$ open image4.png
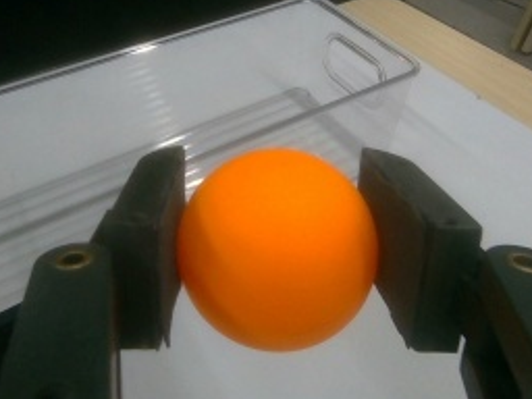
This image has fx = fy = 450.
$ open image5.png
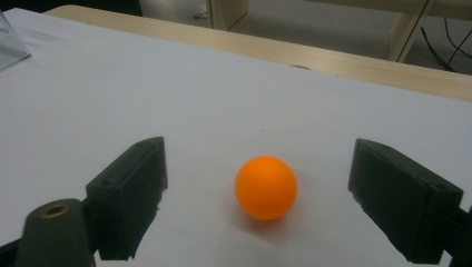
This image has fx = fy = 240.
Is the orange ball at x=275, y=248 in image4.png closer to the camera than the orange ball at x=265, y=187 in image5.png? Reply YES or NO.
YES.

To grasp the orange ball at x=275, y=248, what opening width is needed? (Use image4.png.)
3.6 centimetres.

